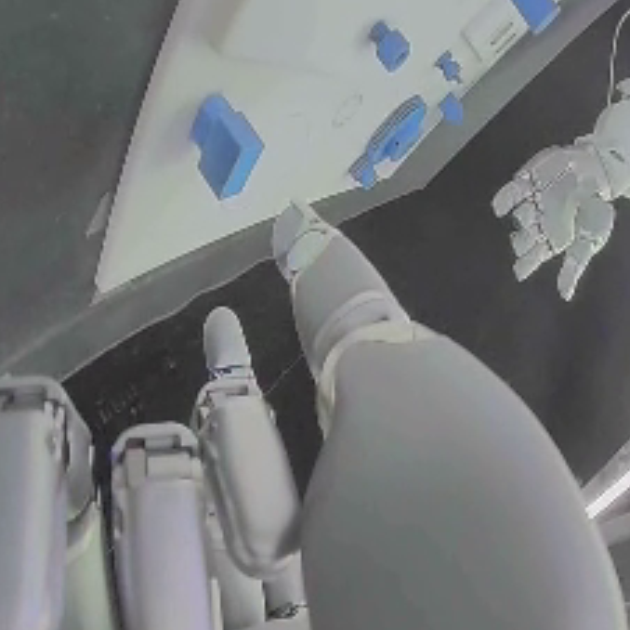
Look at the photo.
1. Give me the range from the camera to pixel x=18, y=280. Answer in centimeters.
About 11.7 cm.
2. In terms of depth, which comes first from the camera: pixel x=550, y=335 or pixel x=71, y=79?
Pixel x=71, y=79.
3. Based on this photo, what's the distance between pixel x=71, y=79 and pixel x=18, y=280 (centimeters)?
About 6.9 cm.
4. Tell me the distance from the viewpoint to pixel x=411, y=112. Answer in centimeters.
About 28.1 cm.
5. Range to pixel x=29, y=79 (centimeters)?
About 7.3 cm.
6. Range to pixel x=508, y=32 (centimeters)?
About 27.4 cm.
